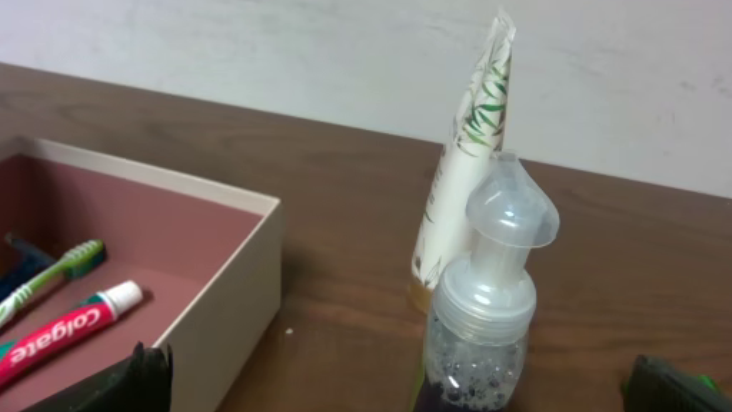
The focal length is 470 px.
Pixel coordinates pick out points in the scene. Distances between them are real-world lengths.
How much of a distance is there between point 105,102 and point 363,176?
34.2cm

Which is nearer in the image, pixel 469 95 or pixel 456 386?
pixel 456 386

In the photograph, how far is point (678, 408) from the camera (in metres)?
0.072

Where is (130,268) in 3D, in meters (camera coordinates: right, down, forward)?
(-0.167, 0.045, 0.340)

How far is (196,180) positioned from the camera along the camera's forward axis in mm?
286

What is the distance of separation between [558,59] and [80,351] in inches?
19.96

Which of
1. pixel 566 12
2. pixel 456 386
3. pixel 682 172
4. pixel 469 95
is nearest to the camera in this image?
pixel 456 386

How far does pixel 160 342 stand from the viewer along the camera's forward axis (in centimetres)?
18.3

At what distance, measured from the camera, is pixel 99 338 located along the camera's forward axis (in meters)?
0.294

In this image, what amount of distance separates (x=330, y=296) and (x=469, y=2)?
1.142 ft

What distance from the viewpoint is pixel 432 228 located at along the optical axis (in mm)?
308

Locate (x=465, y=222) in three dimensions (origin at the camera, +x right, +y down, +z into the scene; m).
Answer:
(0.064, 0.011, 0.293)

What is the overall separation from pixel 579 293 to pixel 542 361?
93 millimetres

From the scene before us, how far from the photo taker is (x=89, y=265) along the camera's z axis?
332 millimetres

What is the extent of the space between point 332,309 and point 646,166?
0.442 metres

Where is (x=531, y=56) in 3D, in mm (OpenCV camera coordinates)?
(184, -166, 509)

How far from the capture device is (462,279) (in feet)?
0.584

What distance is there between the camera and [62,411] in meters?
0.072

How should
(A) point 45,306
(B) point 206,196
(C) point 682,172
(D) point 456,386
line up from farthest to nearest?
(C) point 682,172, (A) point 45,306, (B) point 206,196, (D) point 456,386

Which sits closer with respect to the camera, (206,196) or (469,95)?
(469,95)

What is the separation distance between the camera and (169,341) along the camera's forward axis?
0.189 meters

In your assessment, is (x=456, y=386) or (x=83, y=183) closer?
(x=456, y=386)

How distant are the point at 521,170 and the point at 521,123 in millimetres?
394
